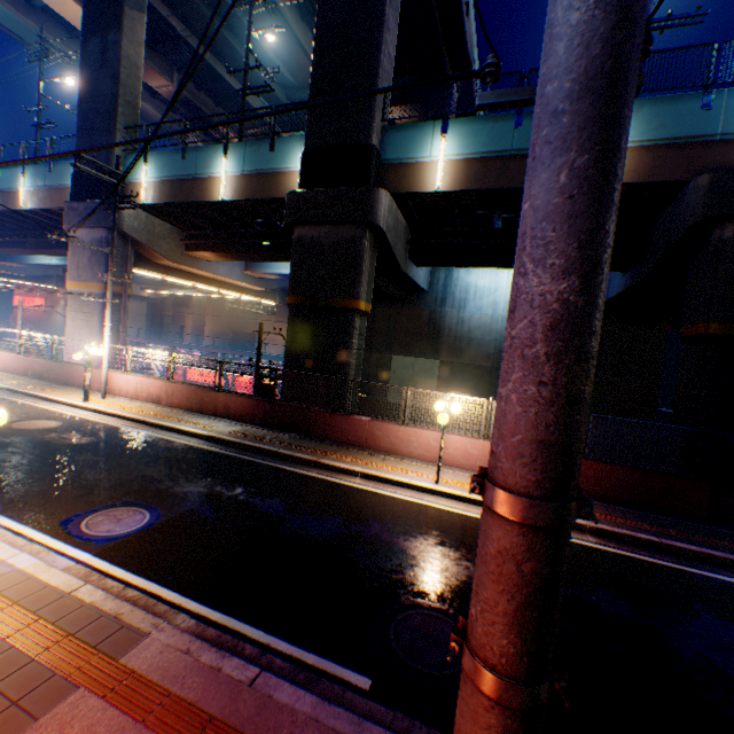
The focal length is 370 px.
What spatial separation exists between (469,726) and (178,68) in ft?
140

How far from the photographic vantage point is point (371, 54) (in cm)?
1356

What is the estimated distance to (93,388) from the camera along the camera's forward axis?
16.8 m

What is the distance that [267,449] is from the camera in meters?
11.2

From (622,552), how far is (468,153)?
1279 cm

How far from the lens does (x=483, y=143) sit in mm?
12875

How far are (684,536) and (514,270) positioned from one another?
1063 centimetres

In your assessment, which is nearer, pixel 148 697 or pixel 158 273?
pixel 148 697

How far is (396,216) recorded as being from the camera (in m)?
15.1

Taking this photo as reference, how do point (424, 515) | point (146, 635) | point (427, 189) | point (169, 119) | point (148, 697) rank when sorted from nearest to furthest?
point (148, 697) < point (146, 635) < point (424, 515) < point (427, 189) < point (169, 119)

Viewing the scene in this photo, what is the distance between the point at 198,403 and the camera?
1464 centimetres

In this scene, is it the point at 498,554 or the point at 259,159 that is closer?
the point at 498,554

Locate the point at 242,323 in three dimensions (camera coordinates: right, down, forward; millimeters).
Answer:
(-22908, -7917, 67562)

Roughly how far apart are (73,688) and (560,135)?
17.7ft

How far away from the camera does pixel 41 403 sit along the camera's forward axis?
47.6 feet

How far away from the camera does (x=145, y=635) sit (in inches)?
161

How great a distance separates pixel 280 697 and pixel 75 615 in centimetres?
267

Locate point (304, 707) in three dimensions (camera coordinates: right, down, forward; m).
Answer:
(-0.59, 3.23, 3.49)

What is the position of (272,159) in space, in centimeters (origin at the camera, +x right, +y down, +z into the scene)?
(-410, -897, 1591)

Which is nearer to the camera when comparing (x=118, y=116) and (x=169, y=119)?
(x=118, y=116)

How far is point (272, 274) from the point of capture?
27.1 m

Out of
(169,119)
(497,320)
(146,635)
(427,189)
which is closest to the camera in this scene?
(146,635)

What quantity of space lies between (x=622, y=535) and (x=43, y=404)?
19.4 m
